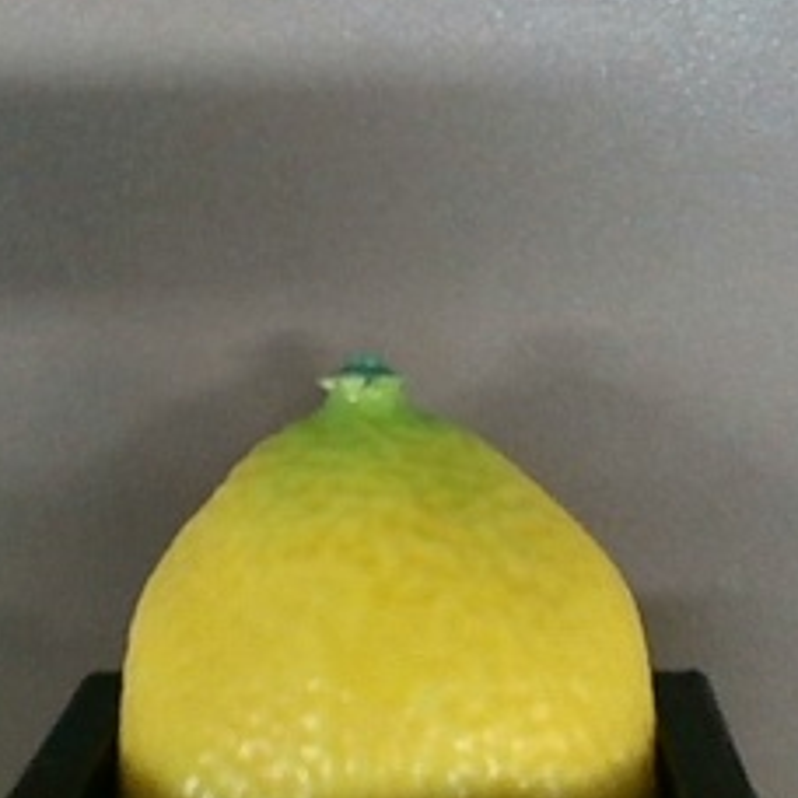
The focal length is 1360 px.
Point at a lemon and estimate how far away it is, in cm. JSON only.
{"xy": [390, 663], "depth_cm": 12.1}
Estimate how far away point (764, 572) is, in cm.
17.8
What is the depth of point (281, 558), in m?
0.13
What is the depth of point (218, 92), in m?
0.17
